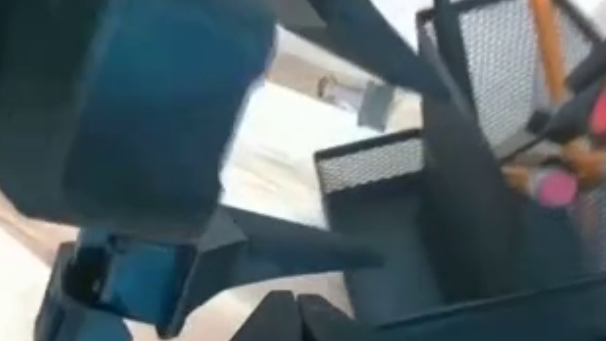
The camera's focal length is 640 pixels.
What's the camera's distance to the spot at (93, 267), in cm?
16.7 centimetres.
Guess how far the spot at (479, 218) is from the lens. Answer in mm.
265 millimetres.
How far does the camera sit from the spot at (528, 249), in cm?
23.4 centimetres.
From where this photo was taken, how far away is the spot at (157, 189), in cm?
10.9 centimetres.
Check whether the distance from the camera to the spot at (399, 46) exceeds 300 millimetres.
No.
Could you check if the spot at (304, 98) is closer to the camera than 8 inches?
No.
